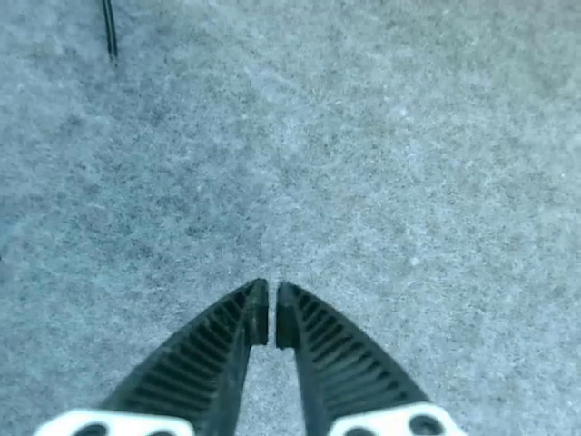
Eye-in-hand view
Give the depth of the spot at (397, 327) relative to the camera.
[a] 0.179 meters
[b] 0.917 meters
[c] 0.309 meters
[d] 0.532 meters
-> a
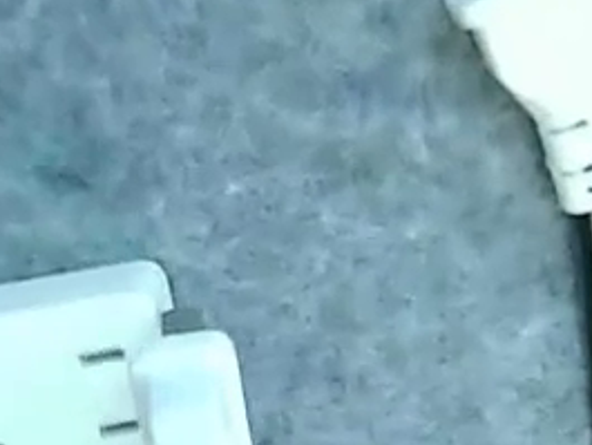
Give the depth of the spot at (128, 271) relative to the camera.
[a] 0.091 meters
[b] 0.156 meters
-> b
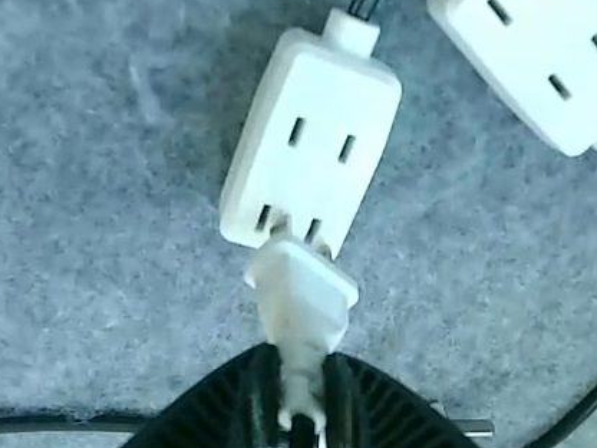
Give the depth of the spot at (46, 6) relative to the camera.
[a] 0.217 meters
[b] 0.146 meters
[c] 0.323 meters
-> b
